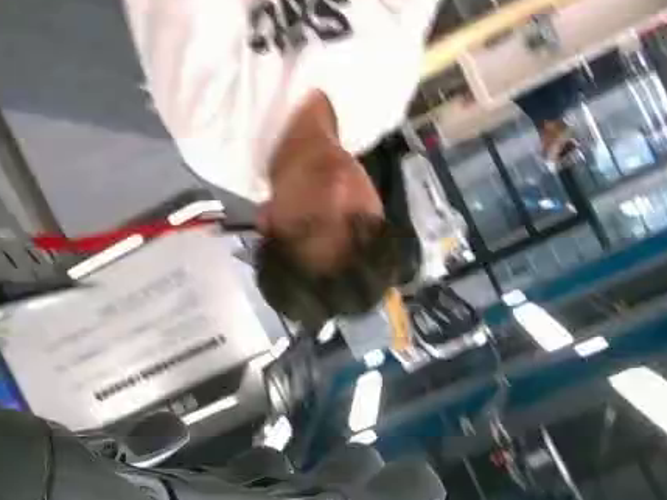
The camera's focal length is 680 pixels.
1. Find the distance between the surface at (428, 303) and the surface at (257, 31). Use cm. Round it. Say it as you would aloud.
One hundred thirty-eight centimetres.
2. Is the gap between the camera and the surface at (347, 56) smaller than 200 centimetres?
Yes.
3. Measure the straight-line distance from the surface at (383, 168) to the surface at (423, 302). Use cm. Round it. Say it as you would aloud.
Forty-four centimetres.
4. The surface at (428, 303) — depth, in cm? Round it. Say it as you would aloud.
Two hundred seventeen centimetres.
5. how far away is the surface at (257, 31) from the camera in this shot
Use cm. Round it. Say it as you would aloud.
Ninety-four centimetres.
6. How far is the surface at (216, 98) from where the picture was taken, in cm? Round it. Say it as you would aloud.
Eighty-nine centimetres.
